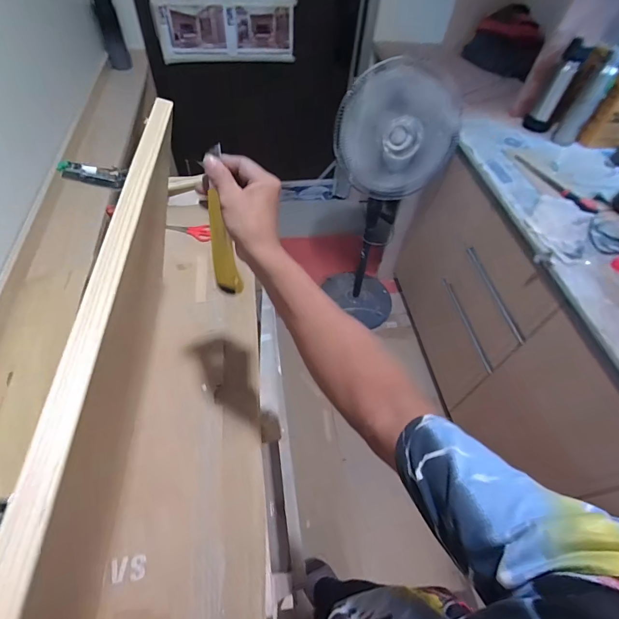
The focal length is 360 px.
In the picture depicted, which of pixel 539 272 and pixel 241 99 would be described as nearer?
pixel 539 272

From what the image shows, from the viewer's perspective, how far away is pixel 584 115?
1137mm

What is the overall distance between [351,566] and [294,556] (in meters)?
0.379

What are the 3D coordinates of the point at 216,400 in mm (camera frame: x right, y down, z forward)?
(-159, 157, 617)

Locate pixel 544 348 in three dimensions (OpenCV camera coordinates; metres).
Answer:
(0.604, 0.100, 0.926)

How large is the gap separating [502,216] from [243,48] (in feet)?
4.325

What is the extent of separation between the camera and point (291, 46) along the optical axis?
1.610 meters

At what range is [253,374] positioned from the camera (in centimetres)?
64.9

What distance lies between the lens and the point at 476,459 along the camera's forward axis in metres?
0.272

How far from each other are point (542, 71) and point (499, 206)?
1.752 ft

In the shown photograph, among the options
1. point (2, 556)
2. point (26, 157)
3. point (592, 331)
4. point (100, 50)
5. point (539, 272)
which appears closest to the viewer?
point (2, 556)

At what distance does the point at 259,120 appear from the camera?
1.799 m

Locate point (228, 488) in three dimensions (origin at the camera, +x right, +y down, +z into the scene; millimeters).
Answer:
(-123, 273, 549)

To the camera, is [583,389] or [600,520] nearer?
[600,520]

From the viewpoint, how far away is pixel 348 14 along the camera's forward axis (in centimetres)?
154.4

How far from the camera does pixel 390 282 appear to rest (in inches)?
76.16

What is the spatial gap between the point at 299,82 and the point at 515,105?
0.963 m

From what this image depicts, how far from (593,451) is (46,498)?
1032 mm

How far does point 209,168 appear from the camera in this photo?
40.3 cm

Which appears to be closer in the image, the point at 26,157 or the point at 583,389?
the point at 583,389

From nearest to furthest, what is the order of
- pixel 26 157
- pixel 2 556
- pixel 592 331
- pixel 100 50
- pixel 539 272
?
pixel 2 556 < pixel 592 331 < pixel 539 272 < pixel 26 157 < pixel 100 50

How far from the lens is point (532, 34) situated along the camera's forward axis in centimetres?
131.1

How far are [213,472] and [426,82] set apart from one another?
1261 millimetres
